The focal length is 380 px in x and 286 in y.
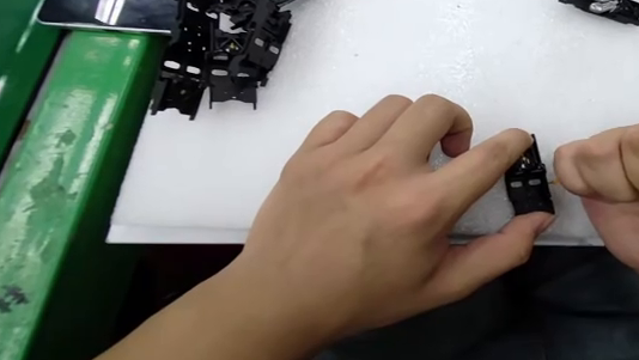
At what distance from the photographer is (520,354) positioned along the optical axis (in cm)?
30.6

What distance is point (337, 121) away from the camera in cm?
18.9

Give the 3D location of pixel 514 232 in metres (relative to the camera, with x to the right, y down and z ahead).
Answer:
(0.088, 0.036, 0.173)

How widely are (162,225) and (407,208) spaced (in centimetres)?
14.7

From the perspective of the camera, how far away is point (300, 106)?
8.58 inches

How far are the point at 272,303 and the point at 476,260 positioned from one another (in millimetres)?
82

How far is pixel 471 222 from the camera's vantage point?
0.654ft

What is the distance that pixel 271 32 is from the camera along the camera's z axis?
21.1cm

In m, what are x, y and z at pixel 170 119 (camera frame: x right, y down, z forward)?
(-0.072, -0.044, 0.234)

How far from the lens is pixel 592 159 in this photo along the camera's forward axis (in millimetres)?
133

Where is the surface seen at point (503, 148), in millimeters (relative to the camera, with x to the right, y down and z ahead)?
(78, -16, 156)

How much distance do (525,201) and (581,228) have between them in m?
0.04

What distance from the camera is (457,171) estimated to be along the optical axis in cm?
15.1

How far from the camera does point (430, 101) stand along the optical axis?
0.16 meters

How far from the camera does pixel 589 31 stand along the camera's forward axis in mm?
181
